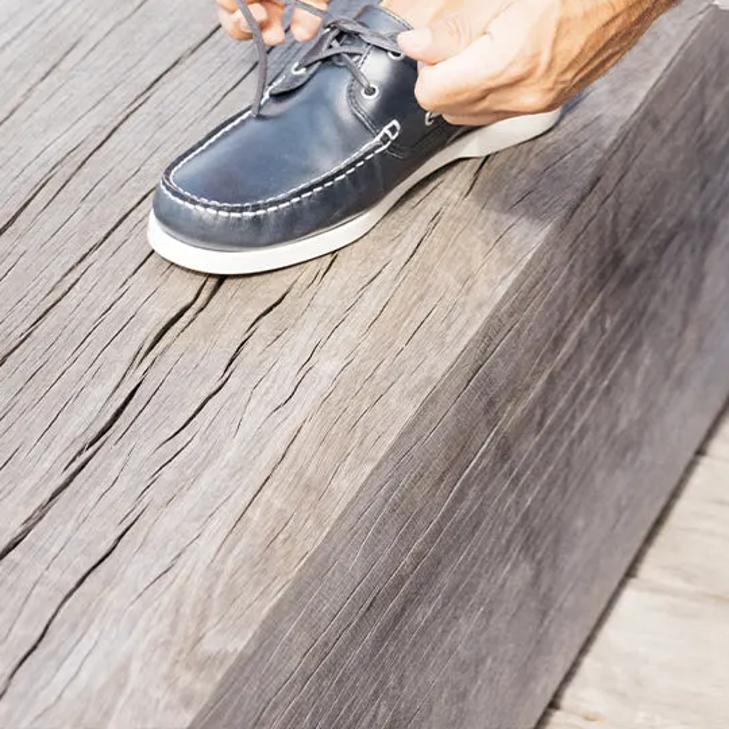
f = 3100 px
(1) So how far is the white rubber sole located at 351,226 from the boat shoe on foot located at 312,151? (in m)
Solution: approx. 0.053 metres
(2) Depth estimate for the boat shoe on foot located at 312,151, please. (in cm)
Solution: approx. 187.6 centimetres
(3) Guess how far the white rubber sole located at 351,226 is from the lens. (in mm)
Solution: approx. 1889 millimetres
